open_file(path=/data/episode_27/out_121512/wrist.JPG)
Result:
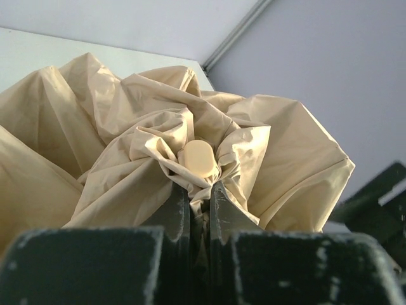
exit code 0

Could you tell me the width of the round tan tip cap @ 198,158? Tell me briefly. About 21 mm, judging by the image.
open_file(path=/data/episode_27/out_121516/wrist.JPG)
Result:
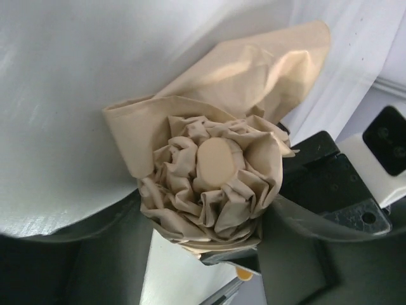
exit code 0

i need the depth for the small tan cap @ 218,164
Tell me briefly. It's about 99 mm away.
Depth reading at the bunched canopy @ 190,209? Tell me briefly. It's about 98 mm away.
